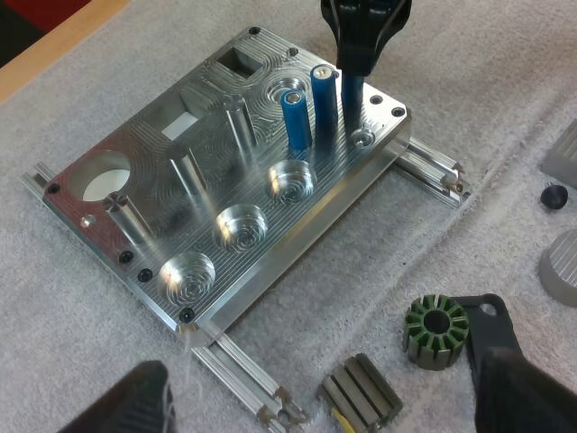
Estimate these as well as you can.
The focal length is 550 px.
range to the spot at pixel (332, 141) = 40.7 cm
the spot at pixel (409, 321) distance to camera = 35.3 cm
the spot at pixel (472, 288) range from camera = 39.3 cm
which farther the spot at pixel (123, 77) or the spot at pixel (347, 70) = the spot at pixel (123, 77)
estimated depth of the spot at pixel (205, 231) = 38.0 cm
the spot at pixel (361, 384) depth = 33.4 cm
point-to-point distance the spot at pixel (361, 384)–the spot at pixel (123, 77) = 38.9 cm
